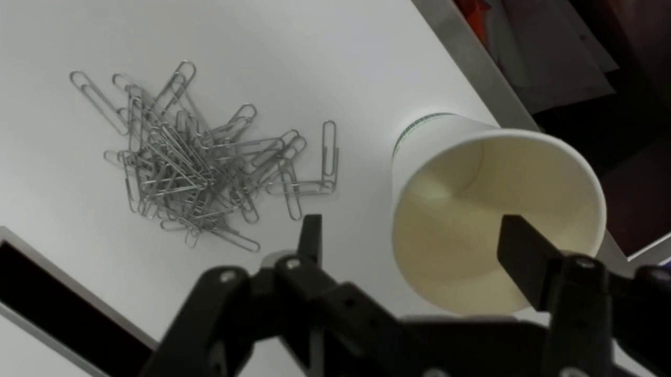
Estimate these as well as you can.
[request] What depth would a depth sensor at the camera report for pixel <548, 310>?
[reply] Roughly 5.2 inches.
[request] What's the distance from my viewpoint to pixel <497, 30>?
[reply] Pixel <497, 30> sits about 19.7 inches away.
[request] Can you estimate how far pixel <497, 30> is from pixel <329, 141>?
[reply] I get 14.4 inches.
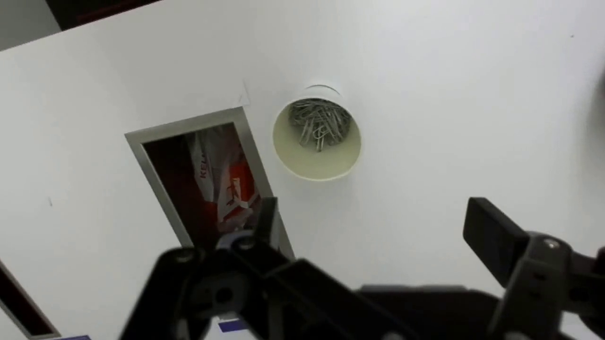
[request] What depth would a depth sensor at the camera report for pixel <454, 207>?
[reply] Roughly 19.3 inches.
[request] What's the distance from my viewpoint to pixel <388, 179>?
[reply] Pixel <388, 179> sits about 18.8 inches away.
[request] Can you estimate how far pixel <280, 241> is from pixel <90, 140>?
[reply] I get 11.7 inches.
